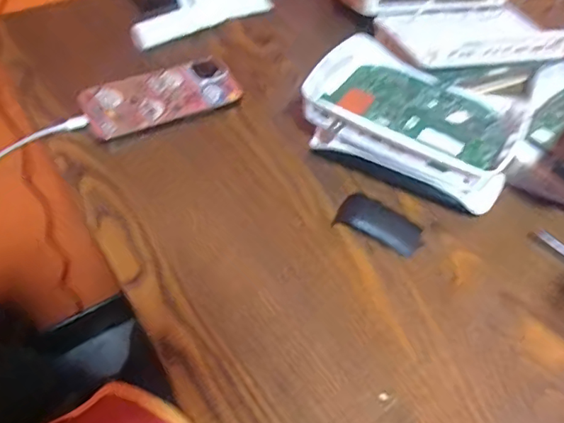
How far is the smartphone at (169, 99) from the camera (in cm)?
50.0
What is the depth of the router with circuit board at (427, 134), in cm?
46.6
